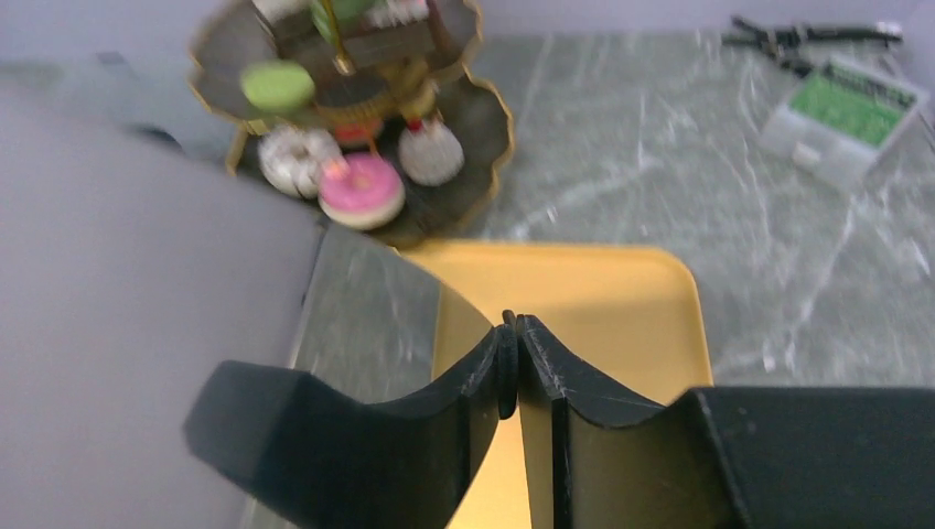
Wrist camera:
If this photo were printed and then turned round through a full circle, which side would the white drizzled donut at <297, 151> be on, left or right? Answer: Left
Sorting the image centre and the white drizzled donut at <297, 151> by x descending, which comes first, the centre or the object? Answer: The centre
Suppose a camera move to centre the yellow tray at <612, 297> is too small. Which side of centre will the yellow tray at <612, 297> still be on, left or right? Answer: Right
